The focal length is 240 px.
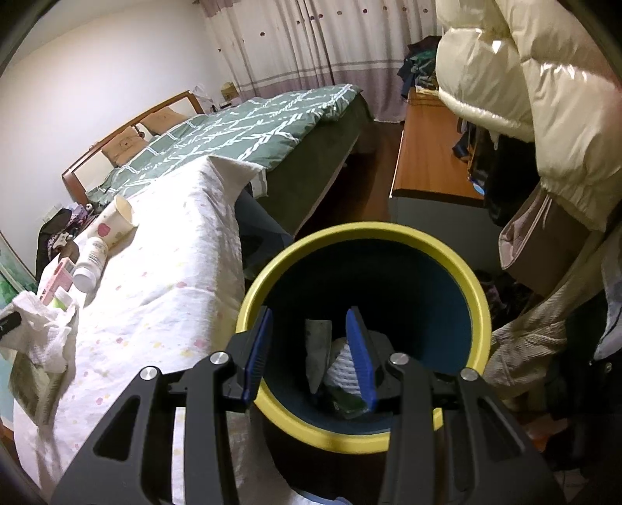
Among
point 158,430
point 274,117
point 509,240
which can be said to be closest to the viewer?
point 158,430

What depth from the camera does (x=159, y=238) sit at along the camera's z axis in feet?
0.89

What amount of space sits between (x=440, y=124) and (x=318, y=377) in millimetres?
1014

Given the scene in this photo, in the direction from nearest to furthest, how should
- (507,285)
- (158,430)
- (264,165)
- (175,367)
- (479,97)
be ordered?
(158,430)
(175,367)
(479,97)
(507,285)
(264,165)

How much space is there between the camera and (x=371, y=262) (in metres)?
0.28

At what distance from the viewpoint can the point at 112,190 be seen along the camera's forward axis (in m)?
1.39

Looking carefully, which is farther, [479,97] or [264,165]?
[264,165]

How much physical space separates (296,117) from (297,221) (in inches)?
20.80

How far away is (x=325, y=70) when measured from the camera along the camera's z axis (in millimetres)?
2203

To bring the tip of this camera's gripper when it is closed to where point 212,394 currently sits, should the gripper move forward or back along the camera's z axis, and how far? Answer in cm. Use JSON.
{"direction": "back", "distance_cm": 7.0}

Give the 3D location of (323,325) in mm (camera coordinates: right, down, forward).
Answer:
(21, 98, 322)

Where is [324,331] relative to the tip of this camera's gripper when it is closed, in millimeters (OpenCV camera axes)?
(22, 72, 193)

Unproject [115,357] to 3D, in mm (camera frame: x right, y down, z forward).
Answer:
(-183, 98, 156)

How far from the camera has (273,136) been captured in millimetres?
907

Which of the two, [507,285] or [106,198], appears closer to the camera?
[507,285]

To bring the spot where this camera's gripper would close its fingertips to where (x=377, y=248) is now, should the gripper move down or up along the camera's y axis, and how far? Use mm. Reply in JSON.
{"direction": "up", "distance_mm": 44}

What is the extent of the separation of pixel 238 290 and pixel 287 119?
1.07 m

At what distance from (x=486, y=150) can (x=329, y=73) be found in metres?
2.67

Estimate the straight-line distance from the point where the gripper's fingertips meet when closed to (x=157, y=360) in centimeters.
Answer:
13.2

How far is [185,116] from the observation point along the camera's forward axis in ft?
7.17

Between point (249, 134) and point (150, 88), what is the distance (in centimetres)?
223.4

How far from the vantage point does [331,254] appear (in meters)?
0.28

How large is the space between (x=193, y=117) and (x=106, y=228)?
8.724ft

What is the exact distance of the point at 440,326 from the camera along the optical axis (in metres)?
0.23

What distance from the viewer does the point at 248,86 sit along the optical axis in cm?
263.0

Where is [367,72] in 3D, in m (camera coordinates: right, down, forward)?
(0.670, -2.050, 2.042)

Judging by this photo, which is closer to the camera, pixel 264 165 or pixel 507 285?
pixel 507 285
